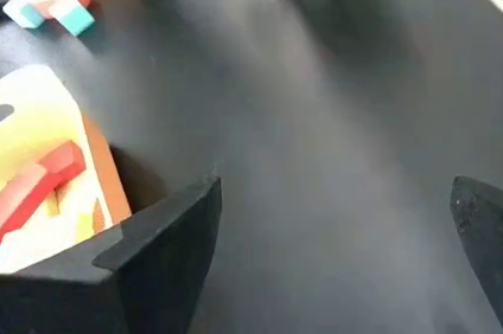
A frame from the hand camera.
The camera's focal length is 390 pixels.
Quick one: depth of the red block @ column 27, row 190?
I'd estimate 29.5cm.
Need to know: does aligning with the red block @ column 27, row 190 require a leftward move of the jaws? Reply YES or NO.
YES.
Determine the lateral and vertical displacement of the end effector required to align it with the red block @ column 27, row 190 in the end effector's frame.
It's 22.4cm left and 9.3cm down.
